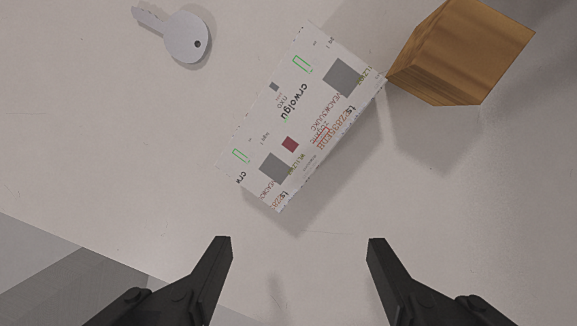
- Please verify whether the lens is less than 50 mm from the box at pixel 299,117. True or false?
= false
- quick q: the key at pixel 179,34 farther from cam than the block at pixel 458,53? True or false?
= true
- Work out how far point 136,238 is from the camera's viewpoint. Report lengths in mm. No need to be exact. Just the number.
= 177
